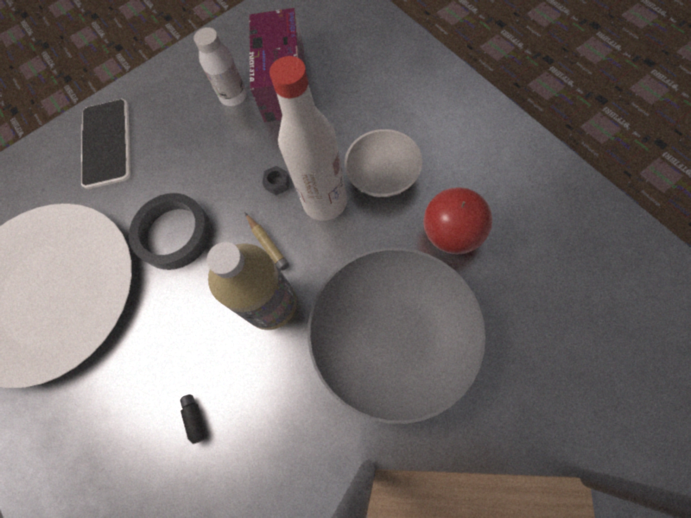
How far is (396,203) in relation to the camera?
22.23 inches

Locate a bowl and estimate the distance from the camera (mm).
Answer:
(383, 162), 583 mm

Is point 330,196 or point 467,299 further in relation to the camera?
point 330,196

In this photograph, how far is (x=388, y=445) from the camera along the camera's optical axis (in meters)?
0.465

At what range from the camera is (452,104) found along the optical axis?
61.1cm

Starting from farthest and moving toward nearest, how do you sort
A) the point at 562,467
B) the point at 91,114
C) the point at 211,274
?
the point at 91,114, the point at 562,467, the point at 211,274

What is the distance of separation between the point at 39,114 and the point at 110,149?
143.4cm

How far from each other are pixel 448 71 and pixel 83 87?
1675mm

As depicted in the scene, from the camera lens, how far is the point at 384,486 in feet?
1.457

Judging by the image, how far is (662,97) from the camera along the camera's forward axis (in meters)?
1.467

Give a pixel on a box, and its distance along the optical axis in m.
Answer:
(267, 48), 0.585 m

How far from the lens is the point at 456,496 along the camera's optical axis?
435mm

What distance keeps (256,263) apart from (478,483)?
31.4cm

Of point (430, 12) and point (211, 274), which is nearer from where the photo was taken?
point (211, 274)

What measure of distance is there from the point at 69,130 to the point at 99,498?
0.518m

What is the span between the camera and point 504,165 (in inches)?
22.42

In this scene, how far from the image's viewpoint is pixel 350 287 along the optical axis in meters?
0.511

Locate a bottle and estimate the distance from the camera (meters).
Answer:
(307, 142), 0.419 meters

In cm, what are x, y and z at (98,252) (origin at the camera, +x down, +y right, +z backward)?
(-0.9, -32.9, -57.2)

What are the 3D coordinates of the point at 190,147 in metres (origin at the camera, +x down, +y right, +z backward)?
(-0.163, -0.226, -0.626)
